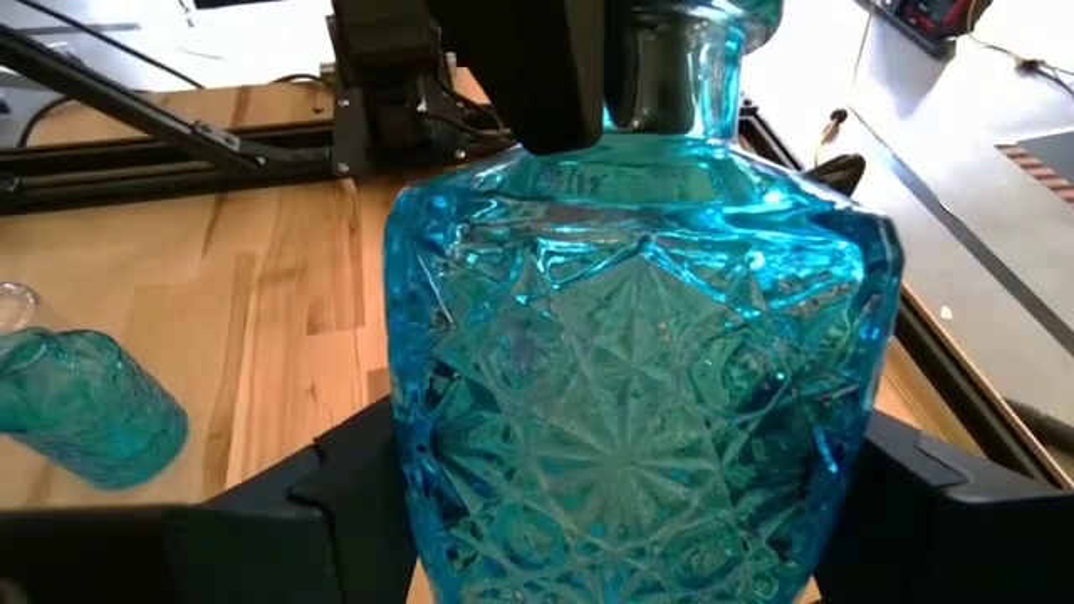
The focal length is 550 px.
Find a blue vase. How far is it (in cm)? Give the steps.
Position in the image: (643, 287)
Endpoints: (388, 300), (895, 303)
Apparent size = √((895 - 388)² + (303 - 300)²) = 507 px
Physical size ≈ 6.6 cm
Depth = focal length · physical size / apparent size = 550 · 6.6 / 507 = 7.2 cm
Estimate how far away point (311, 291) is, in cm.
43.8
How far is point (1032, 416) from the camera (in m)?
1.336
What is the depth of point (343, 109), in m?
0.550
